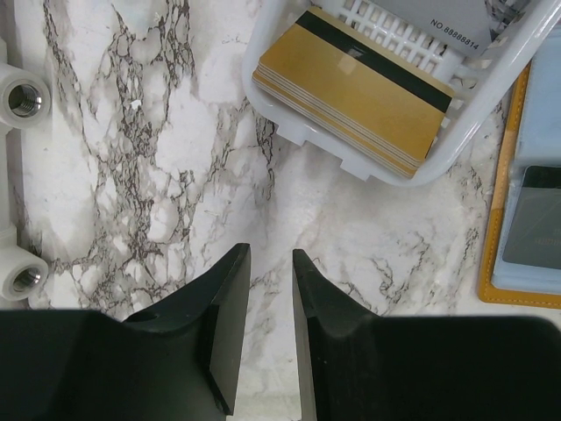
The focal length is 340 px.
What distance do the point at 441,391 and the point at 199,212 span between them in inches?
8.92

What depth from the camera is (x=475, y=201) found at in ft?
0.627

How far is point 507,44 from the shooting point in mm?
133

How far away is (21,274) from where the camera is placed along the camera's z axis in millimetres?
285

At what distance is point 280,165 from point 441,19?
0.111 m

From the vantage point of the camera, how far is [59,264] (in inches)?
11.84

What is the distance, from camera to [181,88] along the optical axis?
0.215 m

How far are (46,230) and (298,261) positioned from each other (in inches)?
10.55

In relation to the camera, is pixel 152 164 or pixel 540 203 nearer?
pixel 540 203

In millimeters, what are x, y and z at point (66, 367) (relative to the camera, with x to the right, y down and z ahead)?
(-21, 15, 33)

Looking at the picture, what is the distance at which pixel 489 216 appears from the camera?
0.189 meters

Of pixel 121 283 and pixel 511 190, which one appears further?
pixel 121 283

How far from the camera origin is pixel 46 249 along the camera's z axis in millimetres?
298

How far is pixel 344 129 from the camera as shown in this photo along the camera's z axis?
150 mm

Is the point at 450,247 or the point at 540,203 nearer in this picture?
the point at 540,203

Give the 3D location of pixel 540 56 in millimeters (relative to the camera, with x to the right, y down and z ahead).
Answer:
(114, -70, 150)

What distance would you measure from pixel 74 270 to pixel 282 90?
255mm

